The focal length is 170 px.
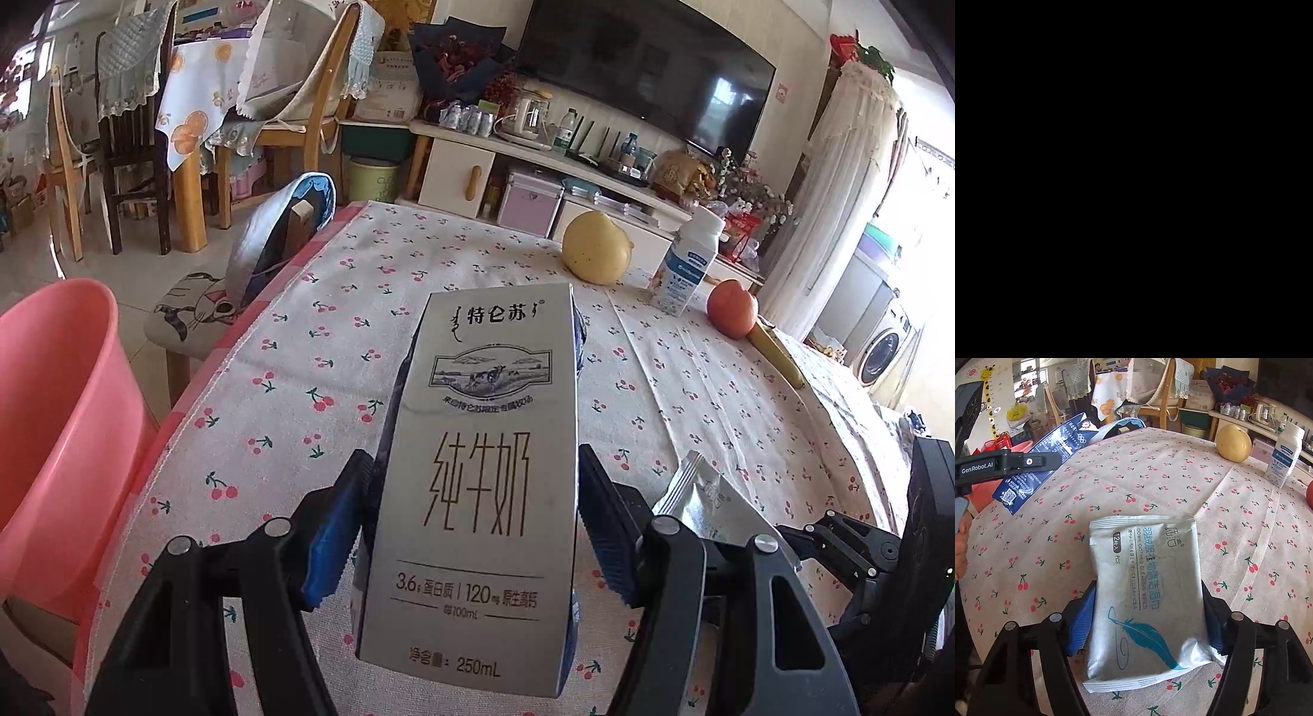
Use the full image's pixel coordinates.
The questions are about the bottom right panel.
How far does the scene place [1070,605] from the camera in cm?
8.7

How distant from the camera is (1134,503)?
19.7 centimetres

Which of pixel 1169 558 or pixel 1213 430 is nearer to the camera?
pixel 1169 558

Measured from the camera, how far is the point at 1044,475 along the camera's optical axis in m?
0.146

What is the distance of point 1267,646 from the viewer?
48 millimetres

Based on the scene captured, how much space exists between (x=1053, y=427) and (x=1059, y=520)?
2167 millimetres

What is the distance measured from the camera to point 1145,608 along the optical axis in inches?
4.00

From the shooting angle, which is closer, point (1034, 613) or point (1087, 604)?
point (1087, 604)

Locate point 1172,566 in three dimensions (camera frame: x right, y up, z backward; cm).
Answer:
(2.7, -2.1, -11.7)

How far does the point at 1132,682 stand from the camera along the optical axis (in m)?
0.071

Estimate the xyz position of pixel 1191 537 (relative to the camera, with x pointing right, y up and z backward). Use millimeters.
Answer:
(45, 0, -127)

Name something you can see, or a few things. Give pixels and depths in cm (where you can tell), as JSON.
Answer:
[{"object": "yellow pear", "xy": [1234, 444], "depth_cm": 25.1}, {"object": "white bottle", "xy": [1284, 457]}]

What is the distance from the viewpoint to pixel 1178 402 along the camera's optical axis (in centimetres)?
117.0

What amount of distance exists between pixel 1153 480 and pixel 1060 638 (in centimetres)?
21.7

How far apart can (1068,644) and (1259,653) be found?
5.26 inches

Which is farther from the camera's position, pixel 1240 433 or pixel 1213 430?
pixel 1213 430

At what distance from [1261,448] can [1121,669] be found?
1414mm

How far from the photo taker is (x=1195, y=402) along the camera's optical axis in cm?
108.5
